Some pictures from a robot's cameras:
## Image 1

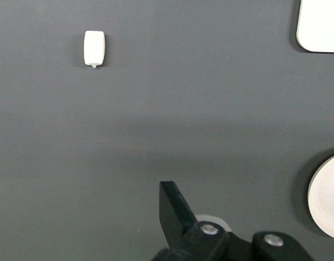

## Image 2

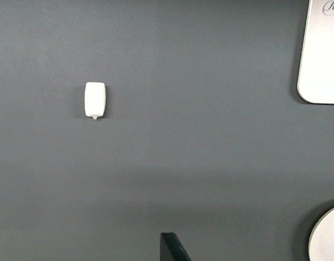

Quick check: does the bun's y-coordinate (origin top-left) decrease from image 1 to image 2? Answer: no
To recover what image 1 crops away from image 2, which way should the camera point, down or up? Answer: up
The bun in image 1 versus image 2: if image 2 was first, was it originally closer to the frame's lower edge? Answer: yes
